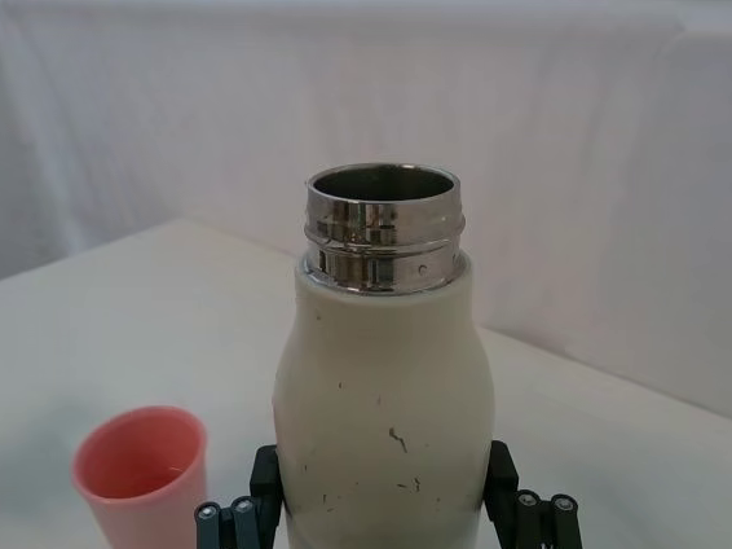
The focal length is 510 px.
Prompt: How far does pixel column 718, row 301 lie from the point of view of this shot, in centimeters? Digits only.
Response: 39.0

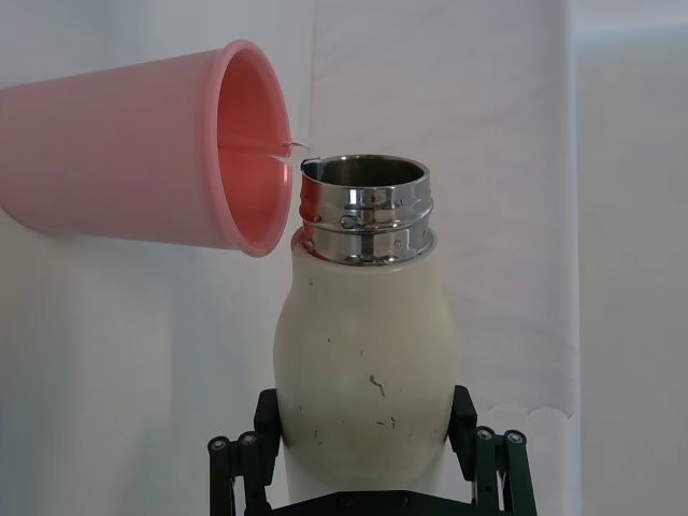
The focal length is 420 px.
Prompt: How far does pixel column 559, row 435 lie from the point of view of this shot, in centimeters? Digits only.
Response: 42.3

